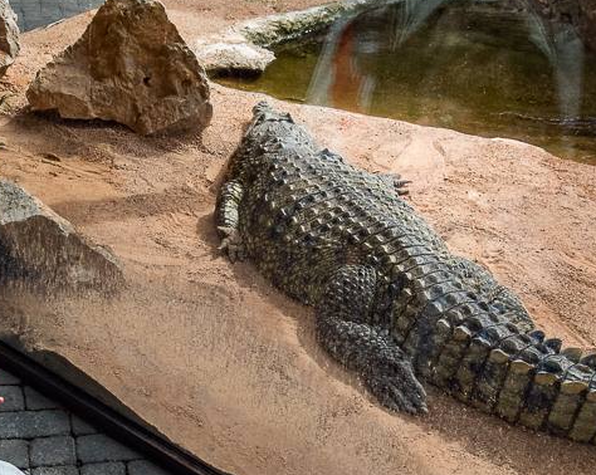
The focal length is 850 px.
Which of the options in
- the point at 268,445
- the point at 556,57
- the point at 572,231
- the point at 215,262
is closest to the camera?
the point at 556,57

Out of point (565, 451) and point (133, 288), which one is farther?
point (133, 288)

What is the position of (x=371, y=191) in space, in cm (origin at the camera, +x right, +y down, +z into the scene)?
(30, -19, 366)

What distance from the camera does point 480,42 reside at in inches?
90.6

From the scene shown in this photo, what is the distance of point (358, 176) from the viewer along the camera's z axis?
3.73 m

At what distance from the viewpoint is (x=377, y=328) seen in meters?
3.22

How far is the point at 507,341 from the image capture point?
2.82 metres

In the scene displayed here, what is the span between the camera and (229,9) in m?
3.40

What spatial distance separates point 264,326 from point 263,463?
1.89ft

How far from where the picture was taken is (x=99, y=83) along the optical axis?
4.22 m

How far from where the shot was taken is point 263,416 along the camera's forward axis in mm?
3031

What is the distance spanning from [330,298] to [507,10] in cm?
152

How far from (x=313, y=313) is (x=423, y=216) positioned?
1.83 feet

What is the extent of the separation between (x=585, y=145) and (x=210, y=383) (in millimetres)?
1582

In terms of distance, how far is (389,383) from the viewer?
2.98 m

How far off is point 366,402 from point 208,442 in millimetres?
606

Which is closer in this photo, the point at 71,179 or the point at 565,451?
the point at 565,451

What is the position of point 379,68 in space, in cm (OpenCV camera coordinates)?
(24, -51, 273)

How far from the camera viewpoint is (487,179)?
284cm

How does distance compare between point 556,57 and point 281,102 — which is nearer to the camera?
point 556,57

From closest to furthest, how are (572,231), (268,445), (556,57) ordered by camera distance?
(556,57), (572,231), (268,445)

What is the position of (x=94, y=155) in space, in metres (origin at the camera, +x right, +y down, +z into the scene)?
(-0.95, -0.38, 3.96)

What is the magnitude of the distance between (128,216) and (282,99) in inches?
32.6
